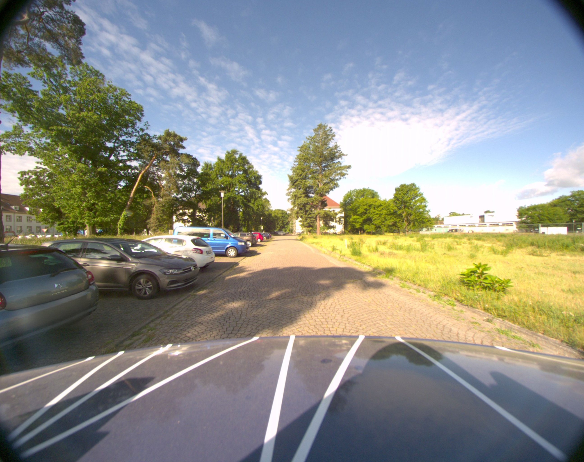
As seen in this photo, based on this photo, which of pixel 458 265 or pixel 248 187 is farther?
pixel 248 187

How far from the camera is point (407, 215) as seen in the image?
44.4 metres

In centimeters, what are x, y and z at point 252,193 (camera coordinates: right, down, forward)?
(-1315, -1270, 6541)

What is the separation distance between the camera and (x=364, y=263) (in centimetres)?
984

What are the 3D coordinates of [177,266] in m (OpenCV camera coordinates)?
(-3.14, 0.91, 5.55)

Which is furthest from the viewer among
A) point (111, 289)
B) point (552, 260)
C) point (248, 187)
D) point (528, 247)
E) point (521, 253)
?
point (248, 187)

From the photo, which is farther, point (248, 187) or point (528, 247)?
point (248, 187)

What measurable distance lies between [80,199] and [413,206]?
58431mm

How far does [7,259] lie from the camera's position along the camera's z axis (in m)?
2.89

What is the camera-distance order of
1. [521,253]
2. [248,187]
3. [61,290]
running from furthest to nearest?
1. [248,187]
2. [521,253]
3. [61,290]

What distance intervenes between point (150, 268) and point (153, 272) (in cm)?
18

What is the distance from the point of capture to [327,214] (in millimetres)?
48785

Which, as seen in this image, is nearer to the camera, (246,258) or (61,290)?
(61,290)

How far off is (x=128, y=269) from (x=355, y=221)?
60.4 m

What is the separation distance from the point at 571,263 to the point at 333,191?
5001cm

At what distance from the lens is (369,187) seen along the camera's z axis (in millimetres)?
76825

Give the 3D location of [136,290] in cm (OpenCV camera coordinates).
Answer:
(-368, 134, 483)

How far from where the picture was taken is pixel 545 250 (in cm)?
1269

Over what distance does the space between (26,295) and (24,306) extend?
14 centimetres

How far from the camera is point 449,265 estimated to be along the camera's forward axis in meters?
9.17

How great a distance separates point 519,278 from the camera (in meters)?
6.57

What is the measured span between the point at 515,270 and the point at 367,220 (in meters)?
61.8

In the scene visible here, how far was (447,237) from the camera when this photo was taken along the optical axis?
1287 inches
